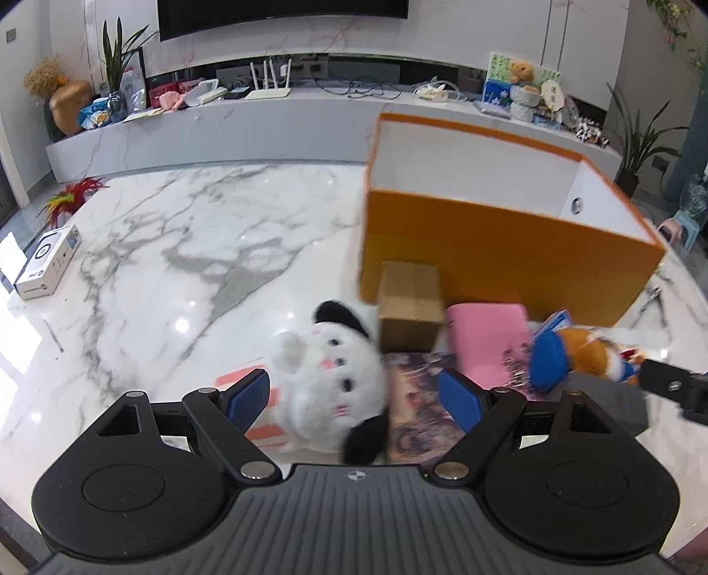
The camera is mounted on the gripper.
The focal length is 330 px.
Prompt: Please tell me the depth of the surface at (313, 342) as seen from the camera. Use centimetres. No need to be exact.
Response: 19 centimetres.

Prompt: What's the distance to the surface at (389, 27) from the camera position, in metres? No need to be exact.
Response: 1.12 metres.

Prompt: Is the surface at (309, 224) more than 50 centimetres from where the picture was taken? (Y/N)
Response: N.

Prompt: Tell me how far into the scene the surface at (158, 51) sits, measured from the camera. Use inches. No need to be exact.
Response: 46 inches.

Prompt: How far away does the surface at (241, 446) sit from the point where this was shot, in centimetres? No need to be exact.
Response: 7 centimetres.

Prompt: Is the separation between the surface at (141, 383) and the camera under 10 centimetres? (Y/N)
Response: N.

